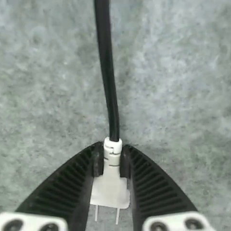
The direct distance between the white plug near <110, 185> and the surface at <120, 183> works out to 0.6 centimeters.
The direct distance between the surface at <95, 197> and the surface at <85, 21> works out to 9.3 centimeters.
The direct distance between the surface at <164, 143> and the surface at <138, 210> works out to 4.4 centimeters.
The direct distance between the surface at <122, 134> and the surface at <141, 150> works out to 1.5 centimeters.
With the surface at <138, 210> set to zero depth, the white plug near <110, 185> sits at 3.9 centimeters.
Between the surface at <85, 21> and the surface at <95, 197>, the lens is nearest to the surface at <85, 21>.
